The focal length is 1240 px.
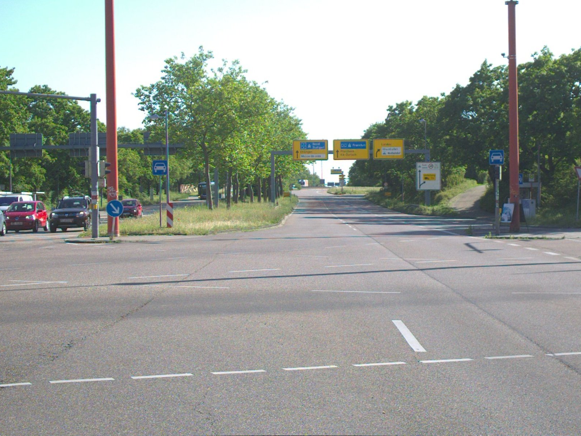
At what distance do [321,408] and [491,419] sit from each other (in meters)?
1.29

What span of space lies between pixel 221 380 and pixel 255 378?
0.33 metres

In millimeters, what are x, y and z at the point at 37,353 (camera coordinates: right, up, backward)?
(-2534, -1346, -12479)

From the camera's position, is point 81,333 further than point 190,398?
Yes

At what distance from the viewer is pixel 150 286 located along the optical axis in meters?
21.3

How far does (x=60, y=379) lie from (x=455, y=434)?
390 cm

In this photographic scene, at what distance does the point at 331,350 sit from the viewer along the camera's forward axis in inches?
500

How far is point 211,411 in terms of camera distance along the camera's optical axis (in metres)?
9.29

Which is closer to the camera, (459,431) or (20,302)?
(459,431)

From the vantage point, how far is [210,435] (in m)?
8.23

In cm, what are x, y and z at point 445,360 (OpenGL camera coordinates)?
(149, -136, -1195)

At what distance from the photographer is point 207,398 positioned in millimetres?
9761

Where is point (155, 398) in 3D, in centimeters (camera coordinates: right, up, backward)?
(-106, -140, -978)

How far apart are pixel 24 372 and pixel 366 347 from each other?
11.9 feet

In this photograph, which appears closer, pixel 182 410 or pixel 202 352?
pixel 182 410

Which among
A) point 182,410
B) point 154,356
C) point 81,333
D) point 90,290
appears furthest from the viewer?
point 90,290

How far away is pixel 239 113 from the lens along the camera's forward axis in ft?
262

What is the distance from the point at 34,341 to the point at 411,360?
4138 mm

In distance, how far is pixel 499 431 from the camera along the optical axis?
8461 millimetres

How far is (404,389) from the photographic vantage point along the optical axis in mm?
10334

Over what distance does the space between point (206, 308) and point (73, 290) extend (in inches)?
152

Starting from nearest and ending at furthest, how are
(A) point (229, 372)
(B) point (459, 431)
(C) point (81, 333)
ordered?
(B) point (459, 431)
(A) point (229, 372)
(C) point (81, 333)

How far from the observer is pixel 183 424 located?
345 inches
